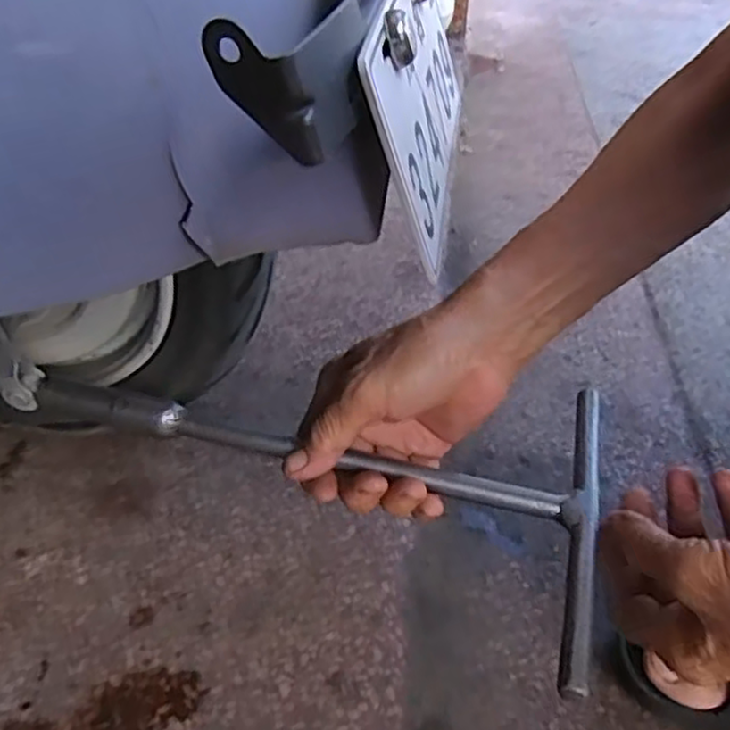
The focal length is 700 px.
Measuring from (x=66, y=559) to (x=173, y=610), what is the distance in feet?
0.24

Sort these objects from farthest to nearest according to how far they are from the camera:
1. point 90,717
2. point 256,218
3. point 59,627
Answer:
point 59,627 → point 90,717 → point 256,218

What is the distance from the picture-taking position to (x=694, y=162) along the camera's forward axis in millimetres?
332

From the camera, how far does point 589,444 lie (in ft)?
1.22

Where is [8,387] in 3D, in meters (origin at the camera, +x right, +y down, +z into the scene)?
(-0.193, 0.012, 0.381)

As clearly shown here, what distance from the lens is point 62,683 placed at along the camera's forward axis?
0.34 metres

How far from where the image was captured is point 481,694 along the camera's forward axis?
36.2 cm

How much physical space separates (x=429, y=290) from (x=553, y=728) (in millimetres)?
370

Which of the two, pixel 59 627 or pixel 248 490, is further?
pixel 248 490

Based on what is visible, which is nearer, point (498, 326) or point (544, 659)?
point (498, 326)

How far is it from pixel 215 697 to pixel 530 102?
1.05 m

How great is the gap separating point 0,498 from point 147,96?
0.26m

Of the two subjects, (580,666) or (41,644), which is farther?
(41,644)

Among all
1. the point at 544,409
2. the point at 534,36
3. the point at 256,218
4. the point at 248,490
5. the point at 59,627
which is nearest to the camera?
the point at 256,218

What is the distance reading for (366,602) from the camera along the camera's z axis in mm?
383

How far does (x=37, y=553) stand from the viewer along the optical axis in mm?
402

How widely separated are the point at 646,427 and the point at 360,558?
0.26 meters

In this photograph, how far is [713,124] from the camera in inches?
12.88

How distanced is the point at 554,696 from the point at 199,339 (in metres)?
0.27

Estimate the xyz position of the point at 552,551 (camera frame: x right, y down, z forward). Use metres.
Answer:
(0.118, 0.117, 0.439)

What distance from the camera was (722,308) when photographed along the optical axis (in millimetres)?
664

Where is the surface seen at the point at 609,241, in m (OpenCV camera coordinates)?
(0.119, -0.060, 0.339)

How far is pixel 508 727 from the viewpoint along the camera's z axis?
351 millimetres
